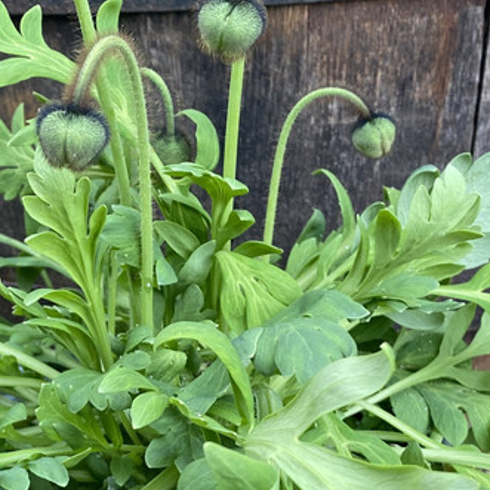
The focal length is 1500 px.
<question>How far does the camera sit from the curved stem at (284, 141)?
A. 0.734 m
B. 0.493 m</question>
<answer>A</answer>
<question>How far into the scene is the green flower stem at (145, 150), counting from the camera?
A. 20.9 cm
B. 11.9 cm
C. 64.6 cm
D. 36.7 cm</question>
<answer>C</answer>
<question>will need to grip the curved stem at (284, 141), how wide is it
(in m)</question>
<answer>0.005 m</answer>
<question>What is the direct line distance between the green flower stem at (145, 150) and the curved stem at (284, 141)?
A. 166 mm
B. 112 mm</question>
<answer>B</answer>
